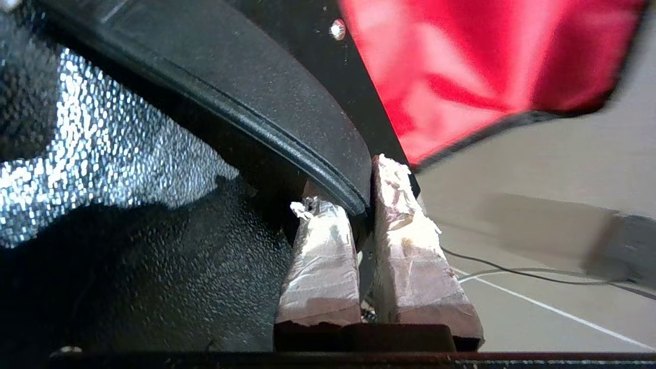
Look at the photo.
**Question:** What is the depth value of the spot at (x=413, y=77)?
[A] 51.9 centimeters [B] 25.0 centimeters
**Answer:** B

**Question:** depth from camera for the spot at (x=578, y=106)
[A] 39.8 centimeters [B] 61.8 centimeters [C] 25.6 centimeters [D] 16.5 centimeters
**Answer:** C

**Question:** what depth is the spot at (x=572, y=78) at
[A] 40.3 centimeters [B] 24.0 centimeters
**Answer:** B

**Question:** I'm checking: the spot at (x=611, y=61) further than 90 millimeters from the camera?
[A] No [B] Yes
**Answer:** B

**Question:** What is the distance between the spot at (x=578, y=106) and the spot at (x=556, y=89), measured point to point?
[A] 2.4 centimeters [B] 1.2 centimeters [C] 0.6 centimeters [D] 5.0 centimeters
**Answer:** A

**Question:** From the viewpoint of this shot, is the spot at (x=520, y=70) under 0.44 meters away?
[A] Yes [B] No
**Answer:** A

